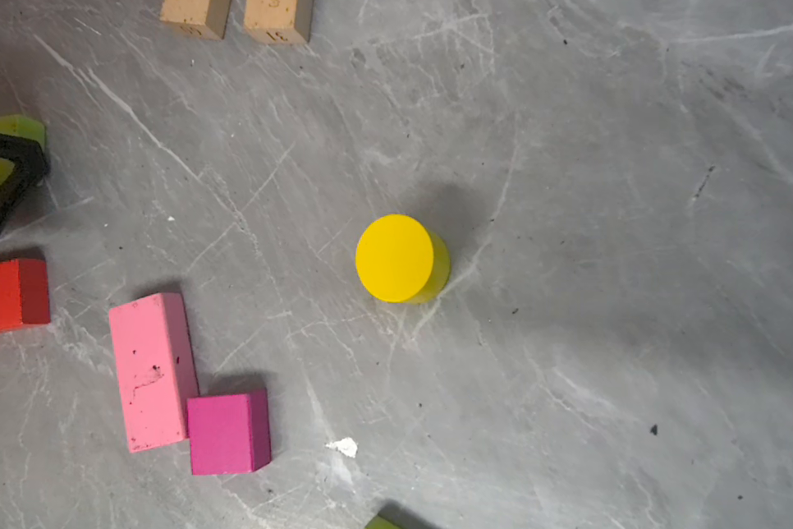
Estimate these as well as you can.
Is the pink block seen at (x=156, y=372) small enough across to fit a 2 inches opening? Write 1 for yes and 0 for no.
=> 1
Give the depth of the red block seen at (x=2, y=303) relative to the camera. No need to be exact. Reply in plain English.
=> Relative to the camera, the red block seen at (x=2, y=303) sits at a depth of 10 inches.
